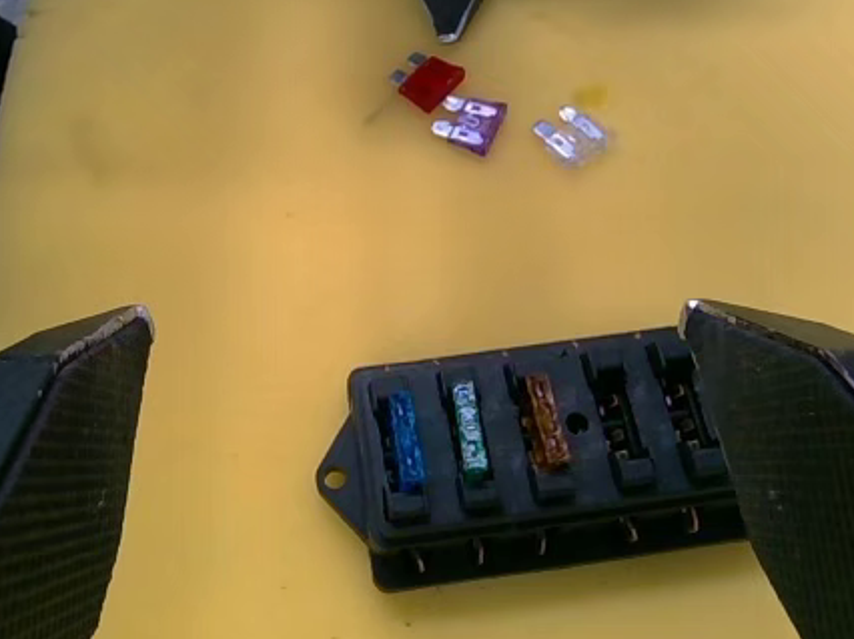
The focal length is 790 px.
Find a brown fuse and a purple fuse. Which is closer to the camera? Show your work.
Brown fuse: at (548, 445), depth ≈ 16.0 cm
Purple fuse: at (474, 125), depth ≈ 23.2 cm
Depths: 16.0 < 23.2
Closer to the camera: brown fuse
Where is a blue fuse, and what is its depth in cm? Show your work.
Pixel: (411, 471)
Edge pixels: (400, 391), (413, 494)
Span in the image = √((413 - 400)² + (494 - 391)²) = 104 px
Actual span ≈ 2.1 cm
Distance = focal length × actual span / span in the image = 790 × 2.1 / 104 = 16.0 cm
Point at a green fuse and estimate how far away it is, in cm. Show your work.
Pixel: (474, 447)
Edge pixels: (462, 380), (478, 481)
Span in the image = √((478 - 462)² + (481 - 380)²) = 102 px
Actual span ≈ 2.1 cm
Distance = focal length × actual span / span in the image = 790 × 2.1 / 102 = 16.3 cm
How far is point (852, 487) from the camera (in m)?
0.071
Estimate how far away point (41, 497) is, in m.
0.068
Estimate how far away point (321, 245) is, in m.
0.218
